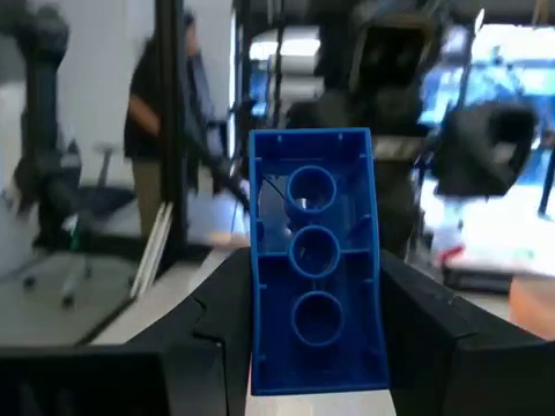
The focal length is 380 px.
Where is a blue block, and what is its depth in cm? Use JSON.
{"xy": [320, 346], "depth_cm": 8.3}
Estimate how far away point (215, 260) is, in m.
0.524
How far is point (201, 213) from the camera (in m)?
0.677
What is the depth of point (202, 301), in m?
0.073
